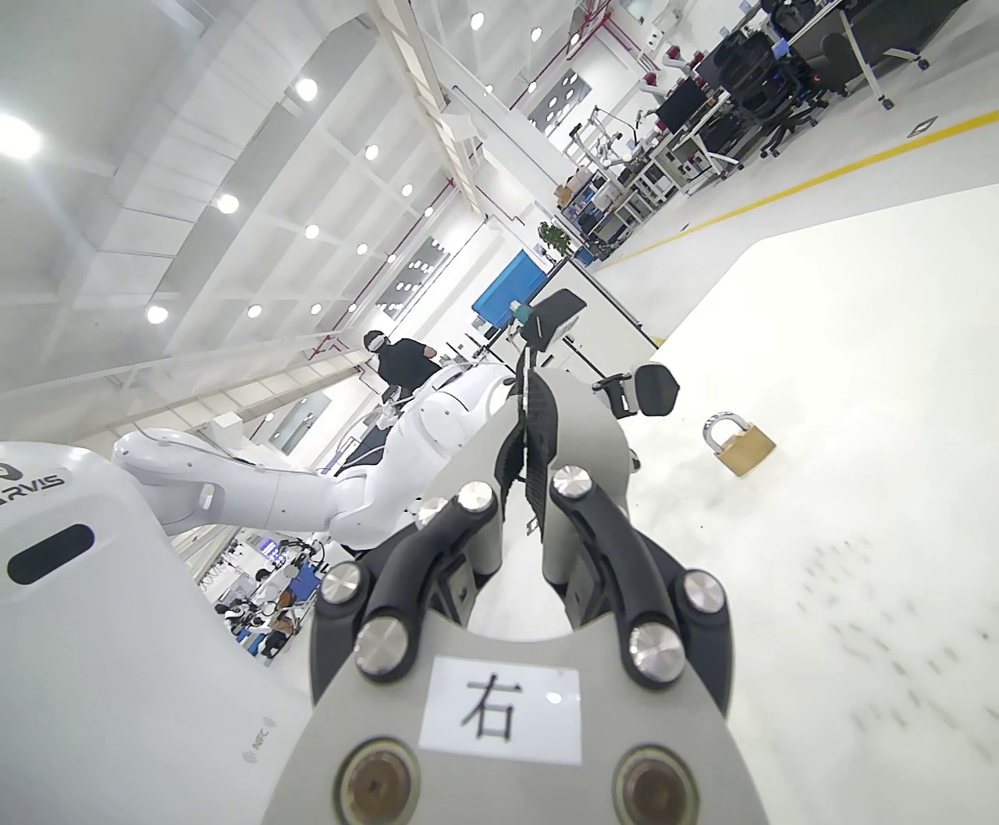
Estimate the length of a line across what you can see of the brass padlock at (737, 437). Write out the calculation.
Actual size ≈ 4.2 cm
Endpoints: (718, 457), (751, 424)
Size in the image = √((751 − 718)² + (457 − 424)²) = 47 px
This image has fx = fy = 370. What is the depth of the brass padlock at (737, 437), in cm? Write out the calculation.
Depth = focal length × actual size ÷ size in the image = 370 × 4.2 ÷ 47 = 33.1 cm
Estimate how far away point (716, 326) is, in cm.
56.5
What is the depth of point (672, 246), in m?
4.059
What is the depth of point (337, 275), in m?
5.469
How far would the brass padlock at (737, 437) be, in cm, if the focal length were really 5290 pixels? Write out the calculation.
Depth = focal length × actual size ÷ size in the image = 5290 × 4.2 ÷ 47 = 472.7 cm
